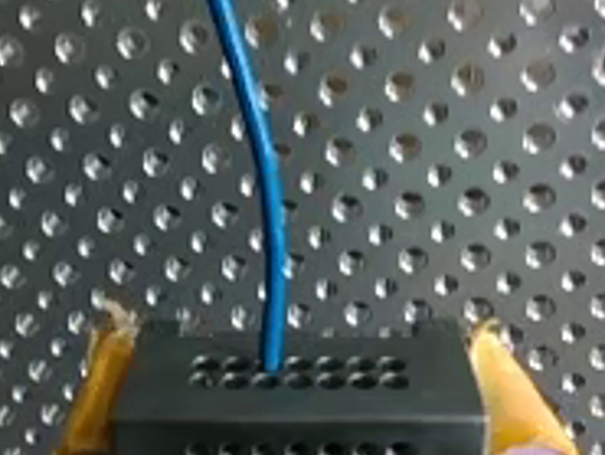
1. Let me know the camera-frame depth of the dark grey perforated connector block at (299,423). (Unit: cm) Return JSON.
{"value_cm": 10.1}
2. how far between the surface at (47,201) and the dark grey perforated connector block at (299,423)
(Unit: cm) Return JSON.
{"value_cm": 24.4}
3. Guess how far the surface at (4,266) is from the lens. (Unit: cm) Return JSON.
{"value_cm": 34.3}
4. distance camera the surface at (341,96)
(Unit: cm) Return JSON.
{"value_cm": 30.3}
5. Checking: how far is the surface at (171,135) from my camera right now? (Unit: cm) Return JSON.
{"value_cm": 31.3}
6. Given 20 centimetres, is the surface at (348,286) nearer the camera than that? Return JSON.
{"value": false}
